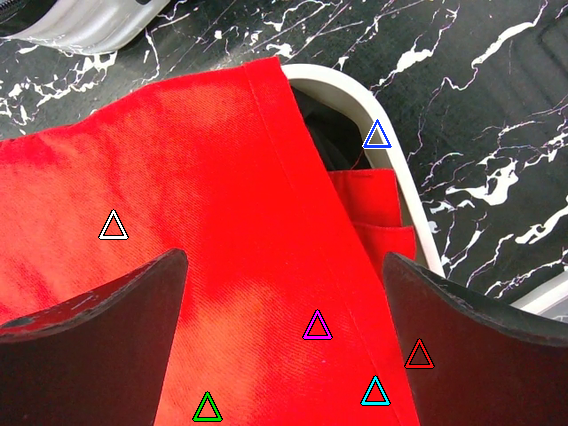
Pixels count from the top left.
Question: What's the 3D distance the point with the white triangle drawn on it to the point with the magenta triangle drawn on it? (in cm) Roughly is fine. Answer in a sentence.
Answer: Straight-line distance, the point with the white triangle drawn on it to the point with the magenta triangle drawn on it: 12 cm.

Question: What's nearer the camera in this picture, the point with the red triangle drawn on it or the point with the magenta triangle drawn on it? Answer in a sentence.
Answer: Weighing the point with the red triangle drawn on it against the point with the magenta triangle drawn on it for camera distance, the nearer is the point with the red triangle drawn on it.

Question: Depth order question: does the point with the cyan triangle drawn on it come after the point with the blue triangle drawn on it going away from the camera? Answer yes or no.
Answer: no

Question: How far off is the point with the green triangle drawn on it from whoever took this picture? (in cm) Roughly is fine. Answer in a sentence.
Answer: The camera depth at the point with the green triangle drawn on it is 20 cm.

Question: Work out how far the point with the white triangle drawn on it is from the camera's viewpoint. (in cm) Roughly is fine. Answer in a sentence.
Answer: The point with the white triangle drawn on it sits 17 cm from the camera.

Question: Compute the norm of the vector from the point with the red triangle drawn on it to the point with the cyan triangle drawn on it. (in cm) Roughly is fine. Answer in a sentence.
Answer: A straight line from the point with the red triangle drawn on it to the point with the cyan triangle drawn on it would be 8 cm long.

